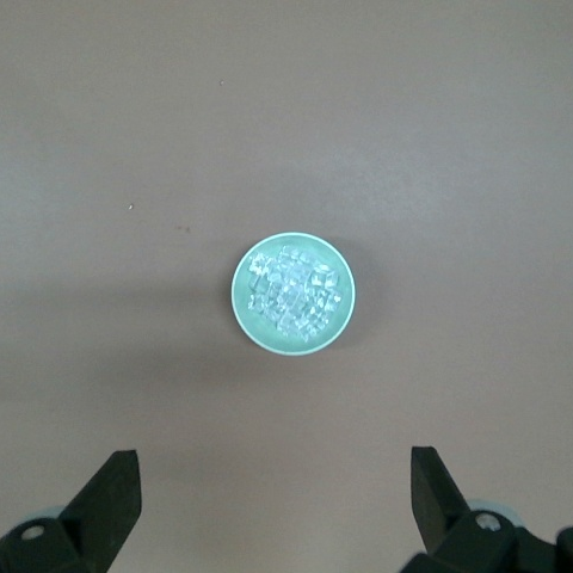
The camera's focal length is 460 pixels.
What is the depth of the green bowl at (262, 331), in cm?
51.2
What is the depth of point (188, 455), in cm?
58.1
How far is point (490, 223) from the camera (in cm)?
54.5
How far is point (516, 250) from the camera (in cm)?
54.8
